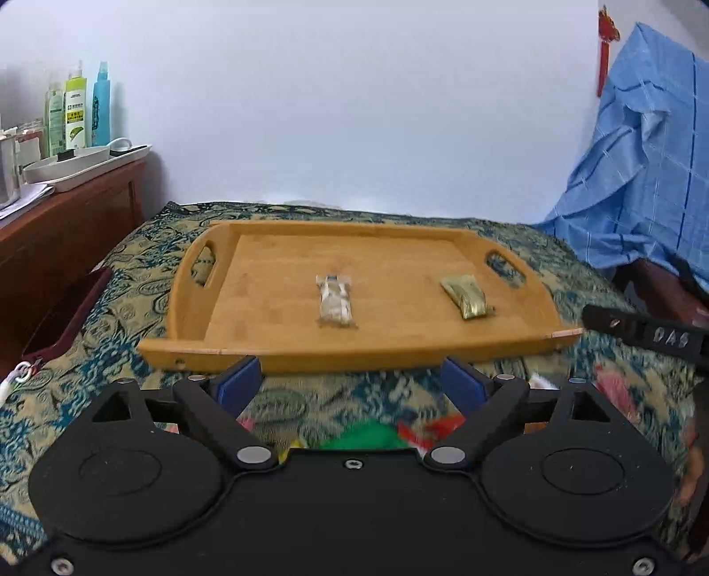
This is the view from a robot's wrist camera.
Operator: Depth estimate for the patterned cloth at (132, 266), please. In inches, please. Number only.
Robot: 13.9
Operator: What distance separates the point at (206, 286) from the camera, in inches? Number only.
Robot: 11.4
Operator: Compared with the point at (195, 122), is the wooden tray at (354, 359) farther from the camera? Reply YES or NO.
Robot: NO.
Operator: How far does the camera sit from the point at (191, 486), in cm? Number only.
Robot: 4.6
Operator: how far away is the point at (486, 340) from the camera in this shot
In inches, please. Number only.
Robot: 9.6
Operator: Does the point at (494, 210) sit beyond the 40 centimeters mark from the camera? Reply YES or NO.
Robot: YES.
